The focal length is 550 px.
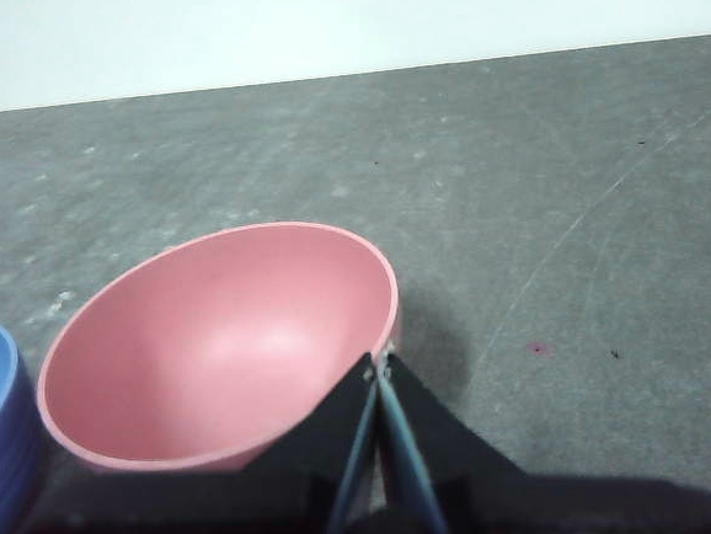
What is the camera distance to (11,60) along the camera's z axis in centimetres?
83.1

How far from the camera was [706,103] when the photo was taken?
0.481m

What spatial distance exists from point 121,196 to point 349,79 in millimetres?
339

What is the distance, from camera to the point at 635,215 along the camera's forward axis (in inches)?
14.35

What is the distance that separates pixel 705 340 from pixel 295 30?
630 millimetres

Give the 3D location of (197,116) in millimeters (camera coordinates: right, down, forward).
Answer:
(-197, -189, 703)

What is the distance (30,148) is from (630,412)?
2.401ft

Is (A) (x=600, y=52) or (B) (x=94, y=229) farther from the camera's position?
(A) (x=600, y=52)

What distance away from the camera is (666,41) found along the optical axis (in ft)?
2.097

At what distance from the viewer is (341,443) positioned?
0.088m

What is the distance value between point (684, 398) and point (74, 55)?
0.865 meters

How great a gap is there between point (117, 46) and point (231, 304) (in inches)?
25.88

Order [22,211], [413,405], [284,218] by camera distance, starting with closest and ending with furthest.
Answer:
[413,405] → [284,218] → [22,211]

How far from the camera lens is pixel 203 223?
46.6cm

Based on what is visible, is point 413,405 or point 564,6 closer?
point 413,405

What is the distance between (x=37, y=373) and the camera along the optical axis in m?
0.344

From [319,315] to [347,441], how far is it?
0.592 ft

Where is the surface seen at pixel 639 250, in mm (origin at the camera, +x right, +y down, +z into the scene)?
(174, -10, 334)

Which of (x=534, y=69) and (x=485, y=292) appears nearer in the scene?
(x=485, y=292)

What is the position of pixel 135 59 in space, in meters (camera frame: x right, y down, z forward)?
(-0.309, -0.292, 0.795)

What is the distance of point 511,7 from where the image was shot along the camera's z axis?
667 millimetres

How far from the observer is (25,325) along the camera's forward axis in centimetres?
38.8

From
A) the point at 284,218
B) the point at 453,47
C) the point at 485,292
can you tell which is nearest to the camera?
the point at 485,292
